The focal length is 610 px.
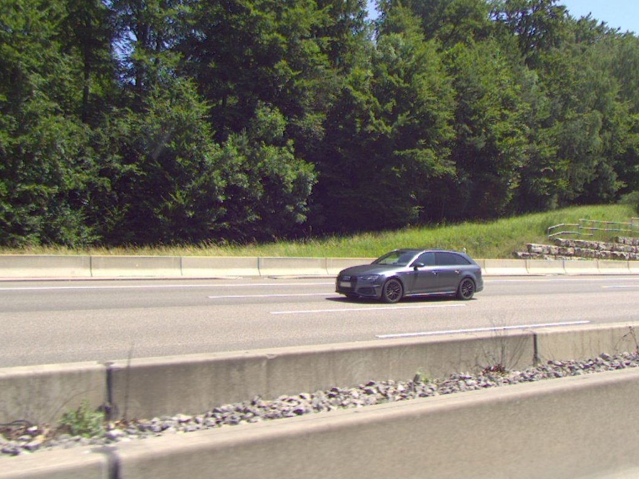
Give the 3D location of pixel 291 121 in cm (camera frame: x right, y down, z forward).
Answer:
(-198, -771, 4131)

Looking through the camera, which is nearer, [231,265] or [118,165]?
[231,265]

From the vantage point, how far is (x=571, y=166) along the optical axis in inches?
2285

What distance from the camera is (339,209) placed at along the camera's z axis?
43.1 m

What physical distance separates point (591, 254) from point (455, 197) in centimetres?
1217

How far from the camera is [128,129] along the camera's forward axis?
36.6 m

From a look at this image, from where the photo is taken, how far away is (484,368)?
4.70m

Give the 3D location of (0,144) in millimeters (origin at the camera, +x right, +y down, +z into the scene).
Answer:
(-17226, -4915, 31659)

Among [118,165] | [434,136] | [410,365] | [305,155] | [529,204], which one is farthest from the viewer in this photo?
[529,204]

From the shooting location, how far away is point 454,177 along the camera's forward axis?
1831 inches

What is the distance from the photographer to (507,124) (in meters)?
48.8

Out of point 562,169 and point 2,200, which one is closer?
point 2,200

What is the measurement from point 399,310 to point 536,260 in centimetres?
2551

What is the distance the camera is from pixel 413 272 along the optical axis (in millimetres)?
16854

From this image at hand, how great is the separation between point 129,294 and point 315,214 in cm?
2772

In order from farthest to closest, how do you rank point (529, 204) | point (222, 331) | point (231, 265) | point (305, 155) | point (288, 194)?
point (529, 204), point (305, 155), point (288, 194), point (231, 265), point (222, 331)

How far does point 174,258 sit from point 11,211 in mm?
12220

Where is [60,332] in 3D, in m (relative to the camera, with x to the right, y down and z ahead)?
(-3.99, 1.38, 9.08)

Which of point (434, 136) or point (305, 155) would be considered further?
point (434, 136)

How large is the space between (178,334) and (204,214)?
27.9m

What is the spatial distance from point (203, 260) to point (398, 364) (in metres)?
20.7

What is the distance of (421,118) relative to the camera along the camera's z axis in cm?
4542

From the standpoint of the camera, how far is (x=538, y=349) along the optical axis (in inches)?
204
